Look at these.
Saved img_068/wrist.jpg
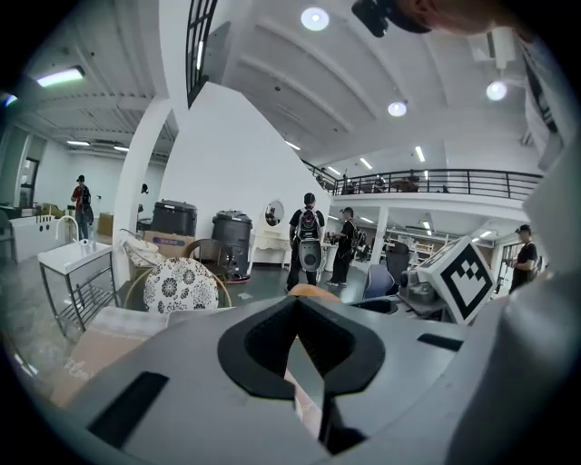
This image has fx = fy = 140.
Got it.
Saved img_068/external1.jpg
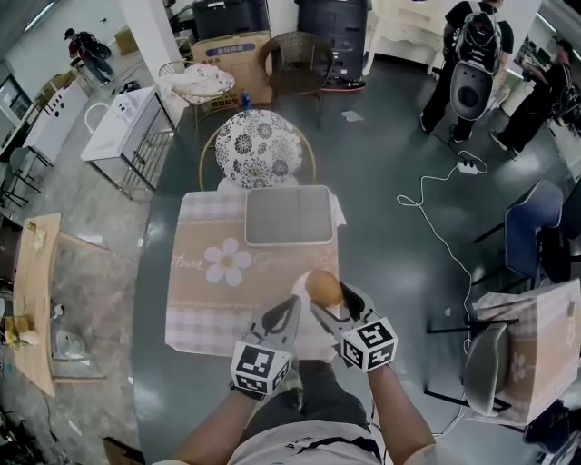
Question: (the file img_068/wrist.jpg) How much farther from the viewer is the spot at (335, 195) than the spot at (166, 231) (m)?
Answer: Estimated 4.94 metres.

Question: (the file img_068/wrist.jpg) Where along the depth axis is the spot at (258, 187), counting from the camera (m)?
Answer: Around 2.64 metres.

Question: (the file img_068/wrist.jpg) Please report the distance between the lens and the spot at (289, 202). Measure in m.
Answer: About 3.10 metres from the camera.

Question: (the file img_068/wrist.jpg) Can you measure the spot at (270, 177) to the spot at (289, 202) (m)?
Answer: It comes to 0.70 metres.

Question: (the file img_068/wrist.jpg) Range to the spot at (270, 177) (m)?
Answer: Roughly 2.75 metres.

